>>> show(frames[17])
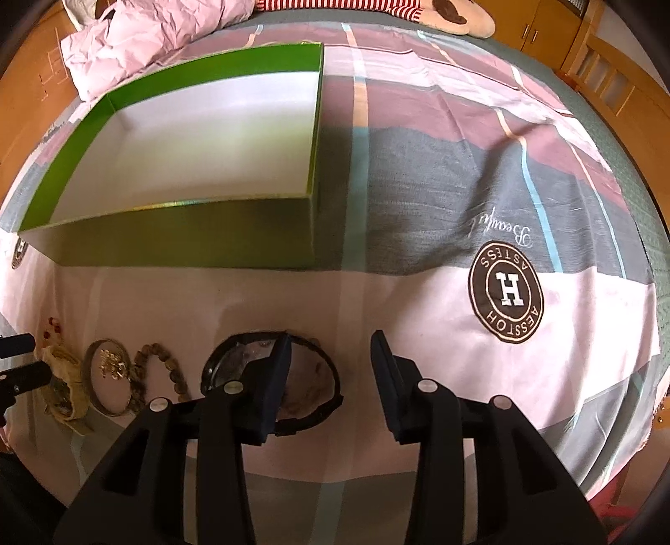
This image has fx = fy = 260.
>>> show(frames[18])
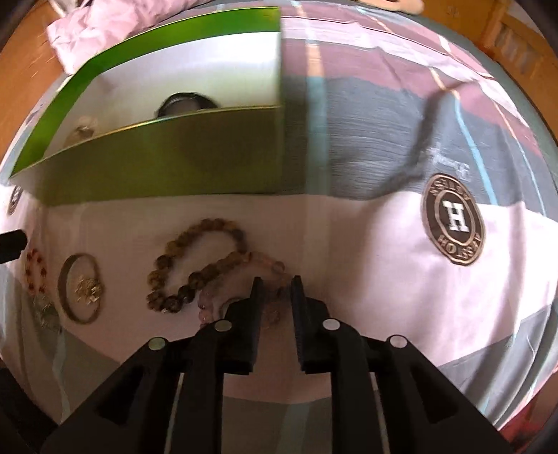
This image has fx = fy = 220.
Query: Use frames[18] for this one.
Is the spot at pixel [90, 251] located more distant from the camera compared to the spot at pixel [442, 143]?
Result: Nope.
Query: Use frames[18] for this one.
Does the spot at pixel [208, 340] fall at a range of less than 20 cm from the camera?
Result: Yep.
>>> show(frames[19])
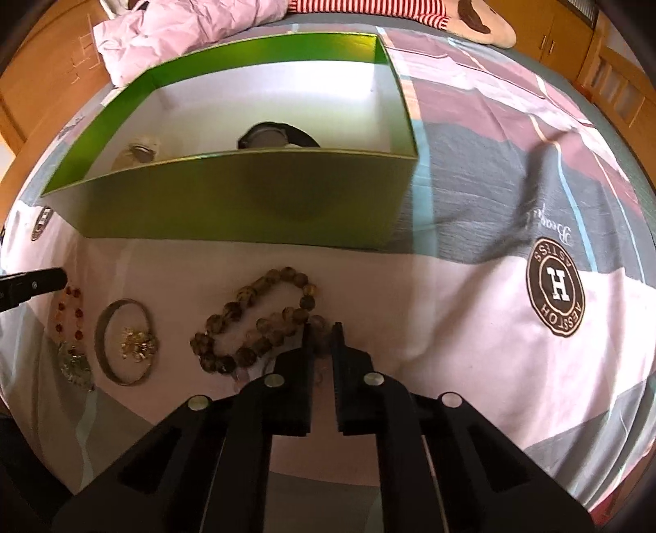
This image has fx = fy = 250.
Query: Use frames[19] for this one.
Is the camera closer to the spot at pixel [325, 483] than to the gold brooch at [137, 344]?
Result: Yep.
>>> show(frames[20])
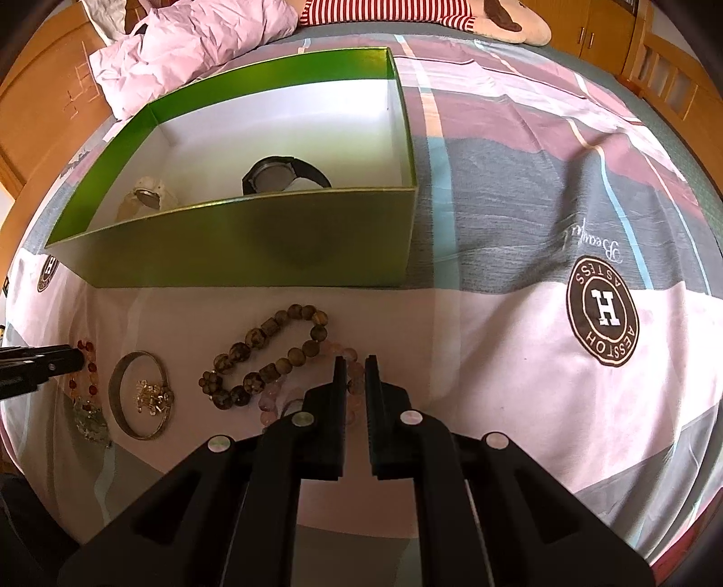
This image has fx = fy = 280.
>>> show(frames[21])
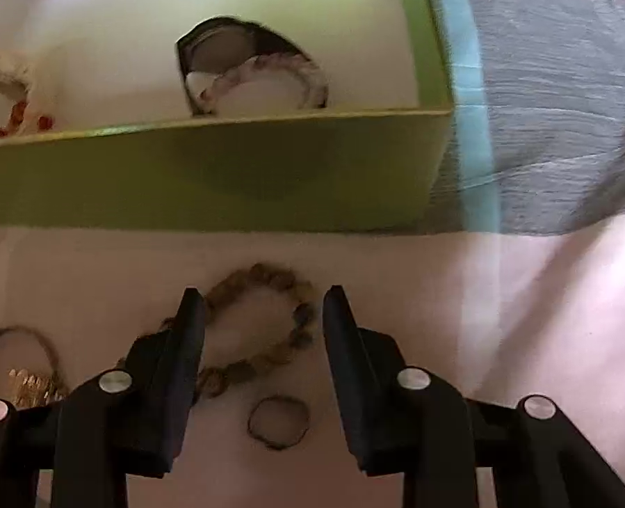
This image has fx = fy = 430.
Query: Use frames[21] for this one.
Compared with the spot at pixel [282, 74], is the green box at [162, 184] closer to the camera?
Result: Yep.
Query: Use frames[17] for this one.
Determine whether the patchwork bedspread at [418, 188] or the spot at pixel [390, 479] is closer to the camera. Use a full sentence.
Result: Between the patchwork bedspread at [418, 188] and the spot at pixel [390, 479], the one that comes first in depth is the spot at pixel [390, 479].
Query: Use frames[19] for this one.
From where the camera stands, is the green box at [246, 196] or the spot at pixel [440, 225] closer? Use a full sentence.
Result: For the green box at [246, 196] versus the spot at pixel [440, 225], closer to the camera is the green box at [246, 196].
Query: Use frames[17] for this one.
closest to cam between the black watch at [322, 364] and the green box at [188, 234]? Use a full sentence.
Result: Checking the black watch at [322, 364] against the green box at [188, 234], the one with less depth is the green box.
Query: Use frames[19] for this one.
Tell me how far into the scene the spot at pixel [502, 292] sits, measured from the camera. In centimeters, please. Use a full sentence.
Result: Judging by eye, the spot at pixel [502, 292] is 12.8 cm from the camera.
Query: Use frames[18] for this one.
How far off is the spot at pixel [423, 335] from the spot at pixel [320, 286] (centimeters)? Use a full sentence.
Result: The straight-line distance between the spot at pixel [320, 286] and the spot at pixel [423, 335] is 8.1 cm.
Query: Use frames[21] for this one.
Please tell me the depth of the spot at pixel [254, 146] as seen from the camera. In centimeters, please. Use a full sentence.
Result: The spot at pixel [254, 146] appears at a camera distance of 10.3 cm.
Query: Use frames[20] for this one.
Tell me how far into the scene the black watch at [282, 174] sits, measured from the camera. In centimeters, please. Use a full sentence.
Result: The black watch at [282, 174] lies at roughly 16.6 cm from the camera.
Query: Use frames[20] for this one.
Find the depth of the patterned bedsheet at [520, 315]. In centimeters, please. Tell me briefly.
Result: The depth of the patterned bedsheet at [520, 315] is 13.4 cm.
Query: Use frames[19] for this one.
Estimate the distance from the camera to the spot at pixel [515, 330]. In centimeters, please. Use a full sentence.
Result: The distance from the camera to the spot at pixel [515, 330] is 12.2 cm.
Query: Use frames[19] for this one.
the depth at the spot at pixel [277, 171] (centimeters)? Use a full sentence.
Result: The z-distance from the camera to the spot at pixel [277, 171] is 9.3 cm.
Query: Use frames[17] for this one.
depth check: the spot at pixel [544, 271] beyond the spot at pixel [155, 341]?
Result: Yep.
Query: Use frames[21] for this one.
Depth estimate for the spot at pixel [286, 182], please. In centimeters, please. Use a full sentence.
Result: The spot at pixel [286, 182] is at a depth of 12.1 cm.
